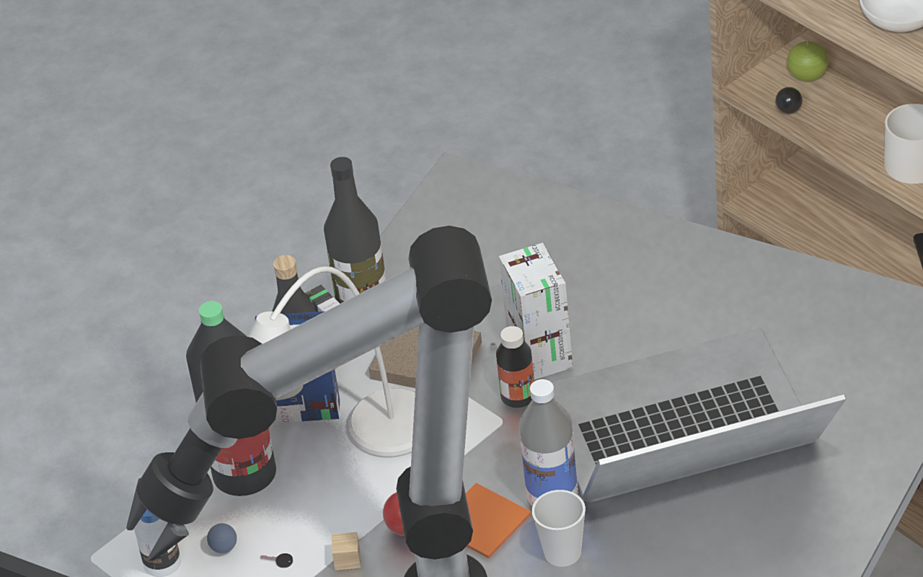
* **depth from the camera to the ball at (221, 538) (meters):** 3.8
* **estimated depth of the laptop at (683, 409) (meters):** 3.9
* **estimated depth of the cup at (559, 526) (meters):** 3.7
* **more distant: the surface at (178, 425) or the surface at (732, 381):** surface at (178, 425)
